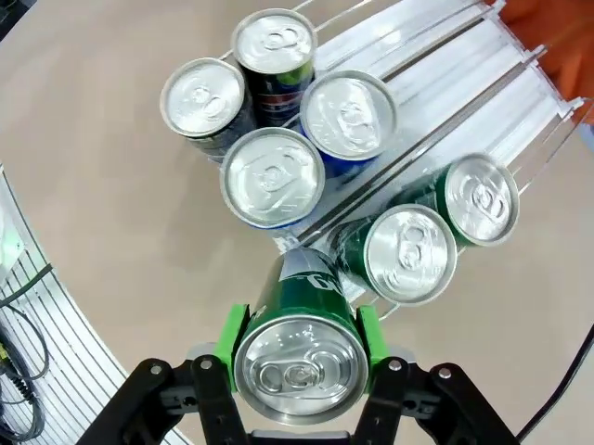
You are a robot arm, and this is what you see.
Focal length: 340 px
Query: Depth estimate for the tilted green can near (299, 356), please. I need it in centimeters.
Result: 10.8 centimeters
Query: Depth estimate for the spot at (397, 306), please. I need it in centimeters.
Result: 30.3 centimeters
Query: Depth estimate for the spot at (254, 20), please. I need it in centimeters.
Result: 18.5 centimeters
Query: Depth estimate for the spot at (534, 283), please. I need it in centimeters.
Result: 30.0 centimeters
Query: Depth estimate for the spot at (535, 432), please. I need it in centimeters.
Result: 29.7 centimeters
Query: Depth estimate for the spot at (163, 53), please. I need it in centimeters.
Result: 31.4 centimeters
